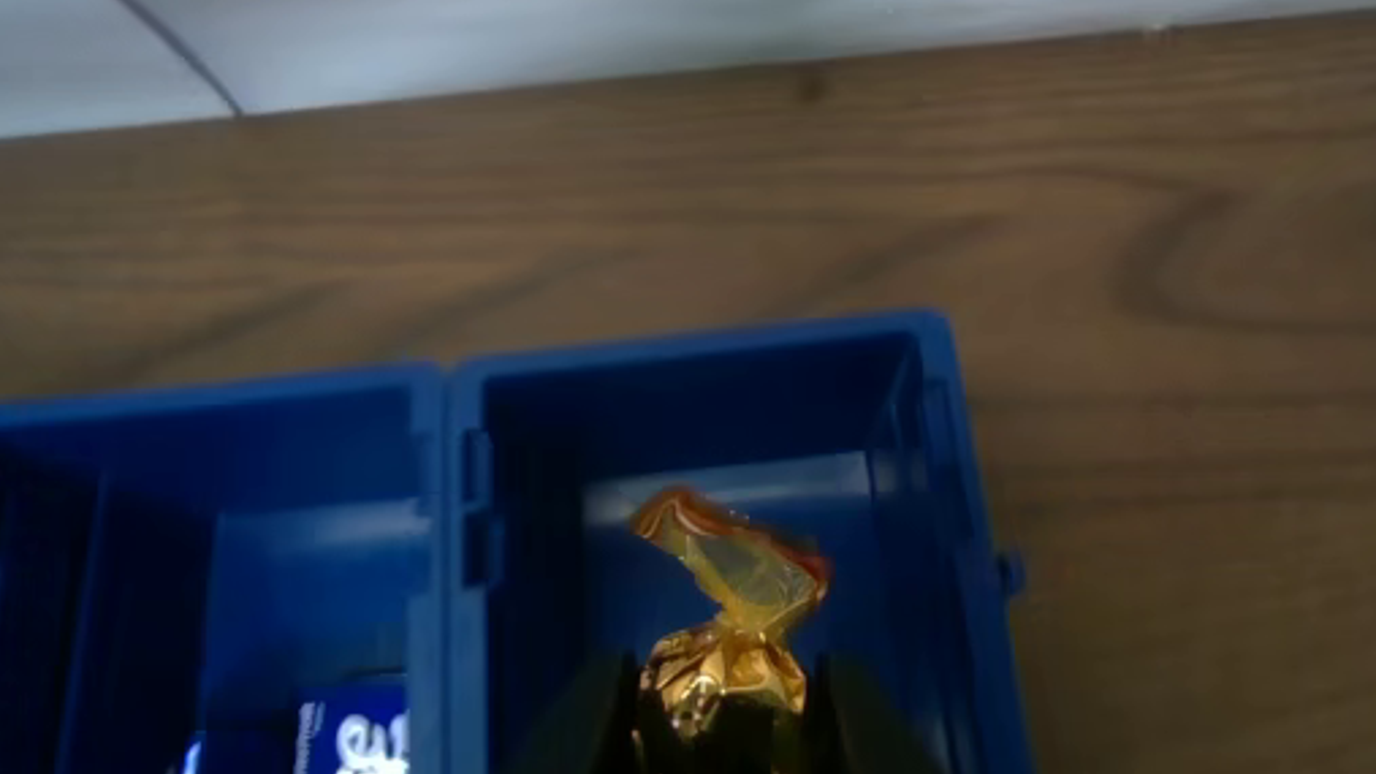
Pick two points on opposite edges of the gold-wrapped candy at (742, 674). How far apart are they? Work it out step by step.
Actual size ≈ 1.6 cm
Edges: (641, 674), (801, 674)
Size in pixels = 801 - 641 = 160 px
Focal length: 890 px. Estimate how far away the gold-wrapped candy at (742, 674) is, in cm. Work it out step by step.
Depth = focal length × actual size / size in pixels = 890 × 1.6 / 160 = 8.9 cm
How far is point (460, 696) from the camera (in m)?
0.15
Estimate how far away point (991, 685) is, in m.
0.15
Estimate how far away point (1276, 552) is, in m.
0.24
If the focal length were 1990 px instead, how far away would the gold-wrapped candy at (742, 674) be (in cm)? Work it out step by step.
Depth = focal length × actual size / size in pixels = 1990 × 1.6 / 160 = 19.9 cm
